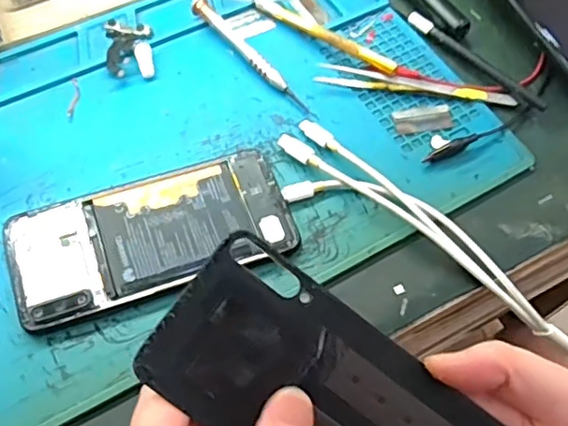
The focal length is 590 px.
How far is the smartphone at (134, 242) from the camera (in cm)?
34.1
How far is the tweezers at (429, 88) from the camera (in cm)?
40.1
